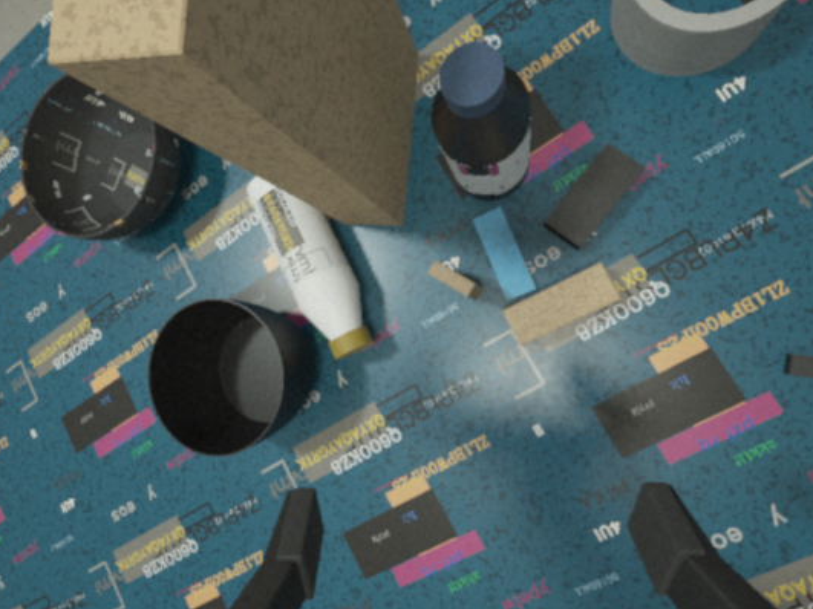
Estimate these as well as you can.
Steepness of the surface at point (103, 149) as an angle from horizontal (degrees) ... 34
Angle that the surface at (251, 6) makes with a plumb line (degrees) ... 0
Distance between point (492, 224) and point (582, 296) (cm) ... 8.1
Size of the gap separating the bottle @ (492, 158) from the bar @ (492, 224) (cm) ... 0.6
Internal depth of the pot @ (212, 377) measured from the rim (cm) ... 6.5
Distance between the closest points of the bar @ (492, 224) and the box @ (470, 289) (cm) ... 1.3
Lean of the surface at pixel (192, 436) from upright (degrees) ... 2
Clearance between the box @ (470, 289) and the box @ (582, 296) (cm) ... 2.1
